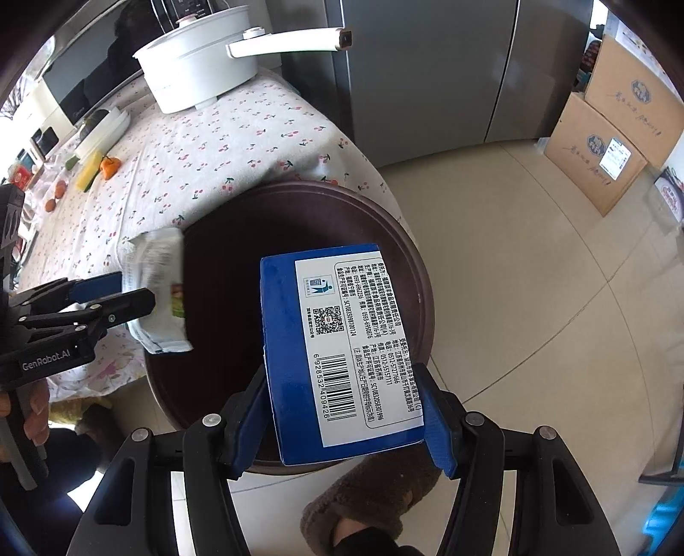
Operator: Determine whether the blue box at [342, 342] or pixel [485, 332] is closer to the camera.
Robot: blue box at [342, 342]
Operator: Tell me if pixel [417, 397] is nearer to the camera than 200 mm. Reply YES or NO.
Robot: YES
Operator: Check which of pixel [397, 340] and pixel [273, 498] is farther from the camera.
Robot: pixel [273, 498]
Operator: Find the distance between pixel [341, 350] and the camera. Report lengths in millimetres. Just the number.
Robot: 99
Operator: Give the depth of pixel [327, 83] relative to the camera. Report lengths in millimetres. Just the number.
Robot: 412
